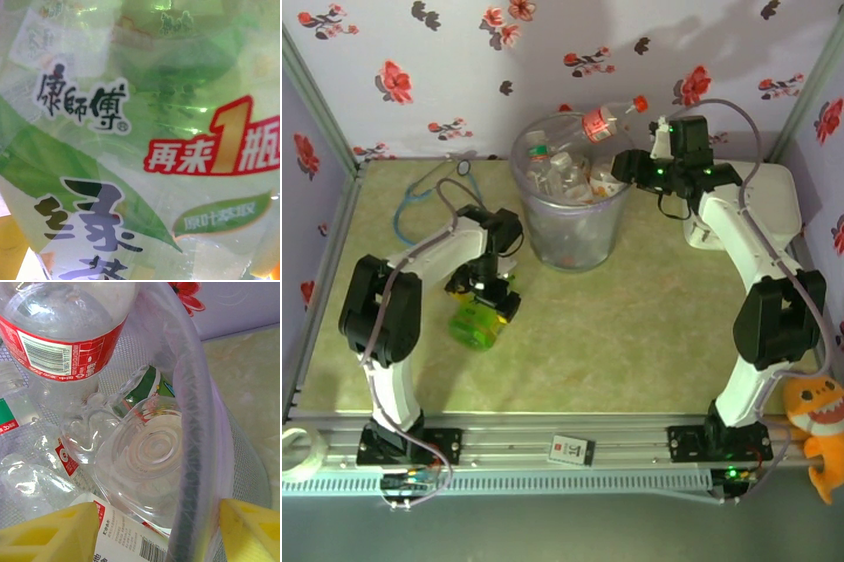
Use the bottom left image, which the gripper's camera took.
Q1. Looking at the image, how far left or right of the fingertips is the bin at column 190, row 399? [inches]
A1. 0.5 inches right

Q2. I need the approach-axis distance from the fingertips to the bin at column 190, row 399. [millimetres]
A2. about 19 millimetres

